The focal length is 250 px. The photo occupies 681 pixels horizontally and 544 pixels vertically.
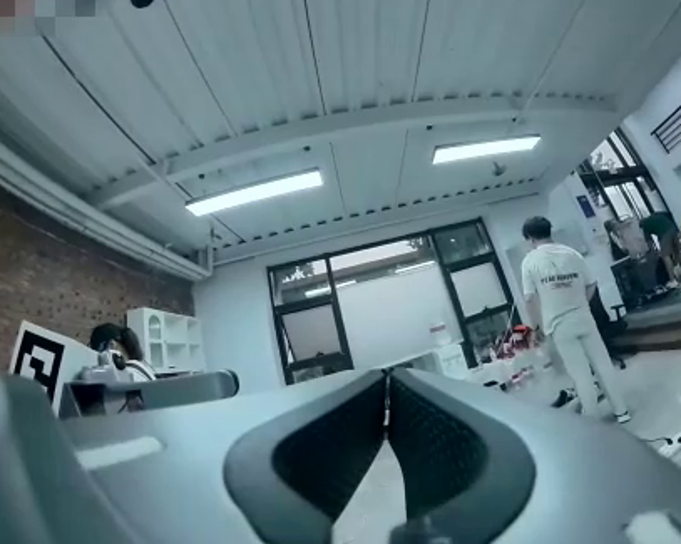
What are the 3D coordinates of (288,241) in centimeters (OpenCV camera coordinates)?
(-73.9, -41.8, 356.5)

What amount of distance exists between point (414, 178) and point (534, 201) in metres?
2.279

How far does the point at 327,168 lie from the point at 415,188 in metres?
1.293

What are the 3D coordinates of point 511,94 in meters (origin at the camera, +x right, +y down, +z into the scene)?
(1.481, -1.580, 1.583)

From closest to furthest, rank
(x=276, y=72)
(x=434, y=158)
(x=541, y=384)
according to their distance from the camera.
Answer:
1. (x=276, y=72)
2. (x=434, y=158)
3. (x=541, y=384)

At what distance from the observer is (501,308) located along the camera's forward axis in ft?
10.660

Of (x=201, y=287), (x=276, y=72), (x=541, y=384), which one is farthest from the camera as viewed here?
(x=201, y=287)

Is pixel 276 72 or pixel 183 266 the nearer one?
pixel 276 72

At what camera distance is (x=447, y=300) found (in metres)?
3.396

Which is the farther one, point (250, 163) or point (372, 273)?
point (372, 273)

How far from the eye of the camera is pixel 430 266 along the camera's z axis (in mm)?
3535

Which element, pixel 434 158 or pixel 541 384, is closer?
pixel 434 158

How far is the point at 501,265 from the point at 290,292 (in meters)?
3.189

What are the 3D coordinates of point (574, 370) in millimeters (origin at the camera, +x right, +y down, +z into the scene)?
(1574, 748, 1251)

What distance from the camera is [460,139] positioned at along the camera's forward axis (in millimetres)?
2180

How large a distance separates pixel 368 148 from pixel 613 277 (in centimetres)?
371.3

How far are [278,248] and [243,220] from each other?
27.97 inches

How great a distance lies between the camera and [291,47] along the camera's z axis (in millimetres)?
1169

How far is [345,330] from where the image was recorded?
3.505 metres

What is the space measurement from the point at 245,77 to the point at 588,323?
110.33 inches

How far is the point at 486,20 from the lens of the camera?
97.2cm

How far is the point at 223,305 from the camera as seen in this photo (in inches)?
141.75

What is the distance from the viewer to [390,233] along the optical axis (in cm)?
363.4
